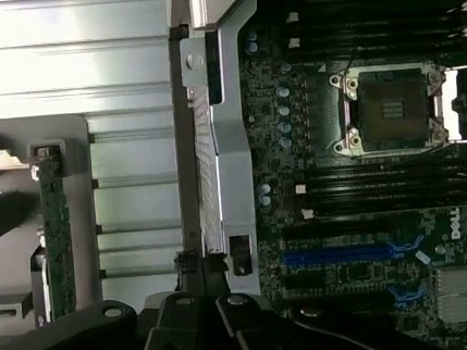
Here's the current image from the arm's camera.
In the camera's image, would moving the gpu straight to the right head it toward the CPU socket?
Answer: yes
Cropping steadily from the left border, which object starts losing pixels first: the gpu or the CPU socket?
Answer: the gpu
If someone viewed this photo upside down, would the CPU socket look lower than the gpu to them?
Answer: yes
